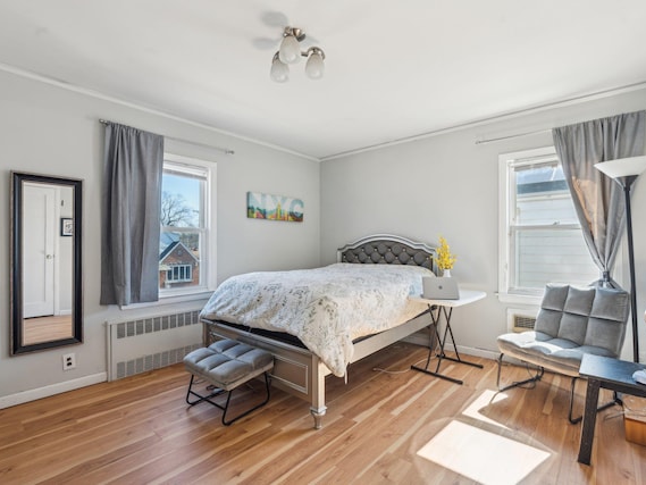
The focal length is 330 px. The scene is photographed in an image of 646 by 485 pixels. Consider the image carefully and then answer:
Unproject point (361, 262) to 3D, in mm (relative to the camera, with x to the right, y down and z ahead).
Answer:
(539, 282, 4542)

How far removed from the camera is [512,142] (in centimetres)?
342

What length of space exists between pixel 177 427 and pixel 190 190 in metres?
2.41

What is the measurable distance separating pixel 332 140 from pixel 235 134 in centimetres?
122

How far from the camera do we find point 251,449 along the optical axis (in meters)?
2.01

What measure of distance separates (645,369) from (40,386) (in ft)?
14.0

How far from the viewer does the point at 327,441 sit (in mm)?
2088

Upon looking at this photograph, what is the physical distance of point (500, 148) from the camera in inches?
137

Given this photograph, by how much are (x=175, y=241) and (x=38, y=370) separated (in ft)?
5.11

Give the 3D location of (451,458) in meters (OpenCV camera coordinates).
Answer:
(0.75, 1.26, 1.92)

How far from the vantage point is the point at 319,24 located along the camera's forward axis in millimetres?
2008

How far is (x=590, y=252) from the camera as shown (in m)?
2.90

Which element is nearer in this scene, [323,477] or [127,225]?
[323,477]

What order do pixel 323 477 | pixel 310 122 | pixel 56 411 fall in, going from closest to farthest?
pixel 323 477 < pixel 56 411 < pixel 310 122

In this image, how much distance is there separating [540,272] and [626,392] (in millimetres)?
1720

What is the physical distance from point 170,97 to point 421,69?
2238 mm

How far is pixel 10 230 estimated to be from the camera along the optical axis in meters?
2.55

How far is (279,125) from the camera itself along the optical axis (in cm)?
376

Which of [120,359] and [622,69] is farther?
[120,359]

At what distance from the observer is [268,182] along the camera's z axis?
14.6 feet

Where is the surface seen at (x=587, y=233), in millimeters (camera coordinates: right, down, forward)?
(2356, -82, 2896)

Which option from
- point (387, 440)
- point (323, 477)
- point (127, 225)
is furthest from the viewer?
point (127, 225)
